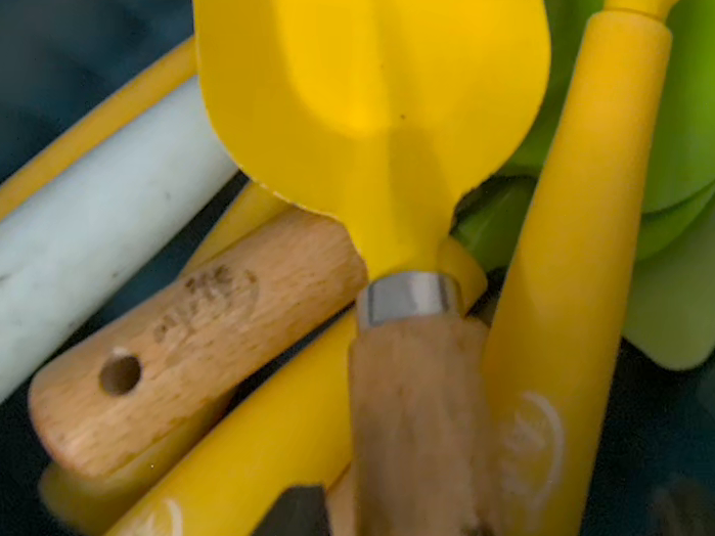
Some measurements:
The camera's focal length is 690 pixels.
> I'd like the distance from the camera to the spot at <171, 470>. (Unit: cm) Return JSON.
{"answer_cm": 14.4}
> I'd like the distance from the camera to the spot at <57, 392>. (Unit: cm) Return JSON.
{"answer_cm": 13.2}
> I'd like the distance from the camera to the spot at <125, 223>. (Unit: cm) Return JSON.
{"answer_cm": 14.1}
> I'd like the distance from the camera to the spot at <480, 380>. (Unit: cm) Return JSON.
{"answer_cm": 10.3}
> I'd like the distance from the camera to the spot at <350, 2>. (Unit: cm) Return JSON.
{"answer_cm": 12.9}
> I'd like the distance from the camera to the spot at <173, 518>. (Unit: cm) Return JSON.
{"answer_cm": 13.4}
